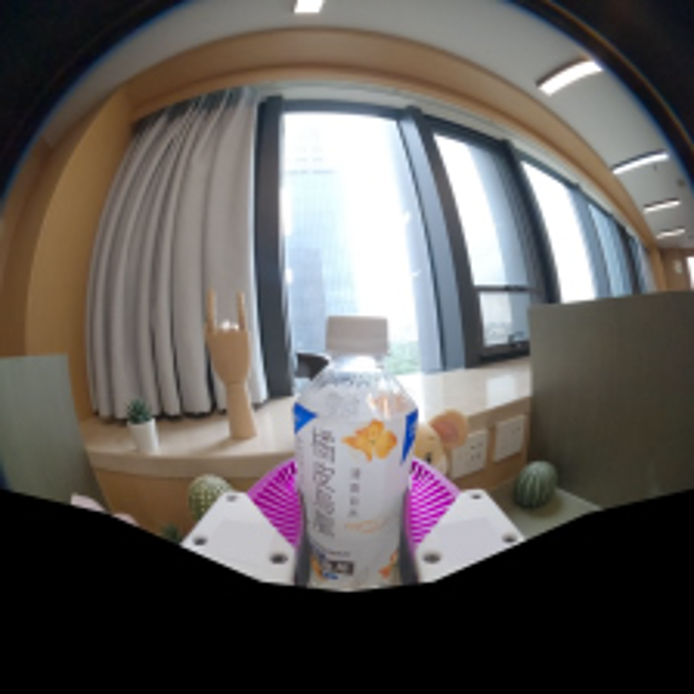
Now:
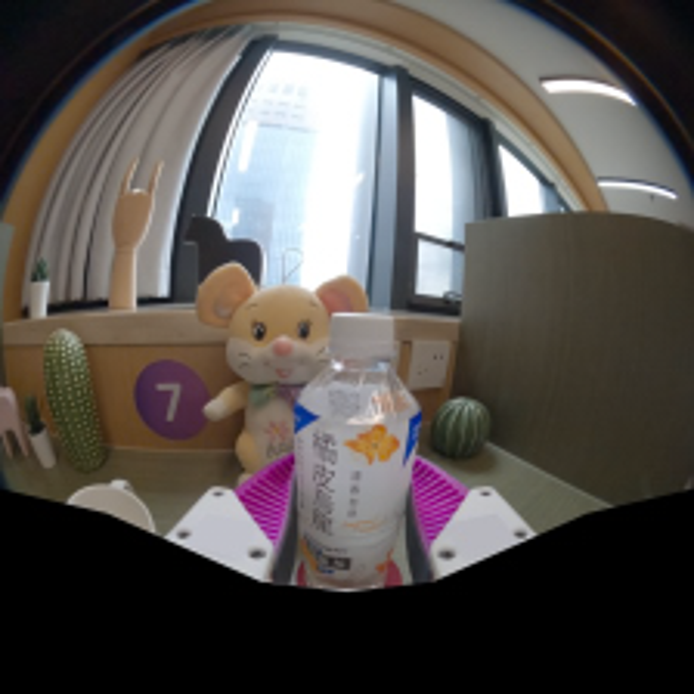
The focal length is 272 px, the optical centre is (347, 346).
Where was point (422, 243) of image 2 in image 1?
[483, 294]
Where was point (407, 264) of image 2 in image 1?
[473, 320]
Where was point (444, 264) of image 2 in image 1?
[505, 310]
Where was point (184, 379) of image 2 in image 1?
hidden
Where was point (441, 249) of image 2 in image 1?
[500, 296]
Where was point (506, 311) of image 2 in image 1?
[566, 386]
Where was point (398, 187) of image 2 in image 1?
[450, 246]
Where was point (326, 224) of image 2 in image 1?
[393, 296]
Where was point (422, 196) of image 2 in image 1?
[472, 246]
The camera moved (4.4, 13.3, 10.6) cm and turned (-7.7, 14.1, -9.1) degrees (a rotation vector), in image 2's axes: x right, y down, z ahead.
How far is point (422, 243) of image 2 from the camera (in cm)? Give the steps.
In image 1: (483, 294)
Lens distortion: too large to triangulate
Estimated depth ≈ 108.5 cm
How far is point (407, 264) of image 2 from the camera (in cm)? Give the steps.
In image 1: (473, 320)
Lens distortion: too large to triangulate
Estimated depth ≈ 102.6 cm
